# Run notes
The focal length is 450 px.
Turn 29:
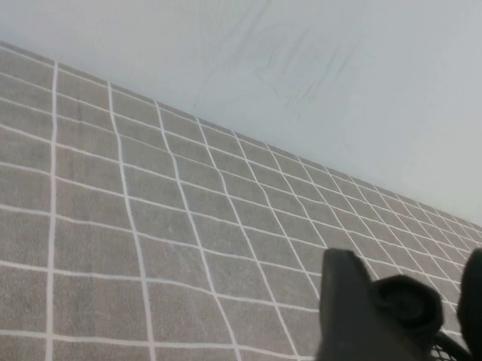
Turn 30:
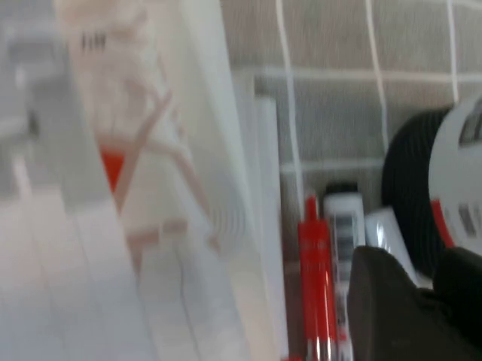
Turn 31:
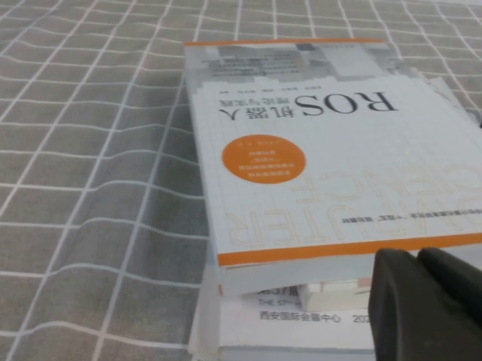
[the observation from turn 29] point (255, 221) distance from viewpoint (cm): 38
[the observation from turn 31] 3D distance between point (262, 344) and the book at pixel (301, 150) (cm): 12
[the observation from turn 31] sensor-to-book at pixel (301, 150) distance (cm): 29
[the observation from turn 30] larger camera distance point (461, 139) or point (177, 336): point (461, 139)
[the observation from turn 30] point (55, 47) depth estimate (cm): 11
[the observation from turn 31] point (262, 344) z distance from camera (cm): 24
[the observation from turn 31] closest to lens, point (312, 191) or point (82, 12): point (312, 191)
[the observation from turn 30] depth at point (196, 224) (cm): 13
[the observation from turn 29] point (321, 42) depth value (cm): 48
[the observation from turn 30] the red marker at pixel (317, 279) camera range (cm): 17
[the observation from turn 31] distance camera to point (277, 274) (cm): 22
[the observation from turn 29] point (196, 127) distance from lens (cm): 47
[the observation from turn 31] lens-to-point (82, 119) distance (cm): 42
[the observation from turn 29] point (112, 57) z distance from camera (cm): 43
